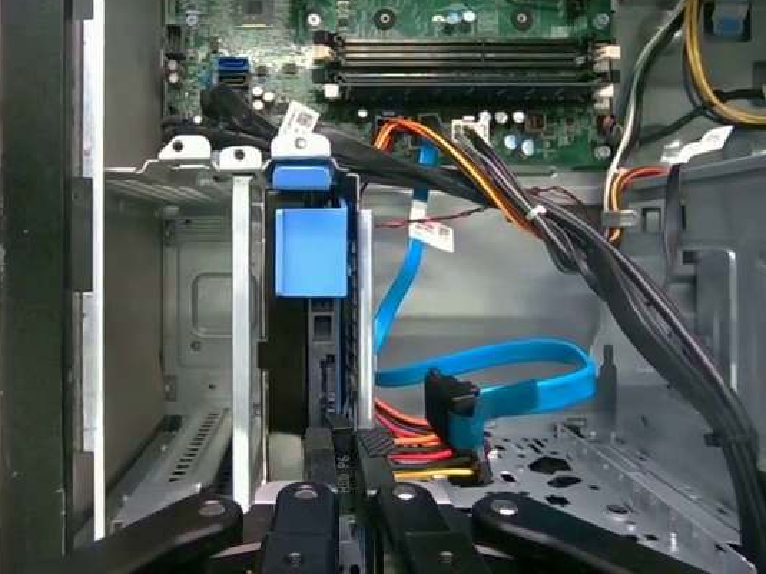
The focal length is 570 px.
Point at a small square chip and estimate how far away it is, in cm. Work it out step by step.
Position in the image: (252, 2)
Edge pixels: (234, 6), (272, 6)
Apparent size = 272 - 234 = 38 px
Real size ≈ 2.1 cm
Depth = focal length * real size / apparent size = 570 * 2.1 / 38 = 31.5 cm
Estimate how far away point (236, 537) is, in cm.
10.8
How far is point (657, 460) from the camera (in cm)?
27.3
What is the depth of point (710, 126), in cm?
30.9
